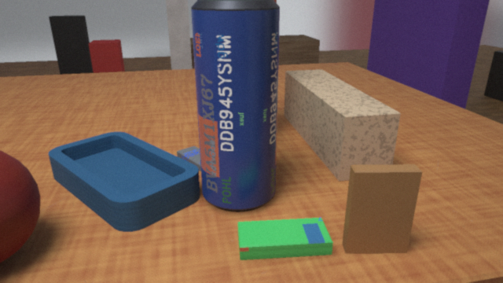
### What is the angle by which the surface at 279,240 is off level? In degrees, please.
Approx. 2 deg.

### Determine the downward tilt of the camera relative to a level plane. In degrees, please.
Approx. 22 deg.

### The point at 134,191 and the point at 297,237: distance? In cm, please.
Approx. 12 centimeters.

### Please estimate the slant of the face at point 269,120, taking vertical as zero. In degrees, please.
Approx. 0 deg.

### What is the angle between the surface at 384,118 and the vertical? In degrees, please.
Approx. 2 deg.

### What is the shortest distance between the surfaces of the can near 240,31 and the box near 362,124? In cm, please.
Approx. 5 centimeters.

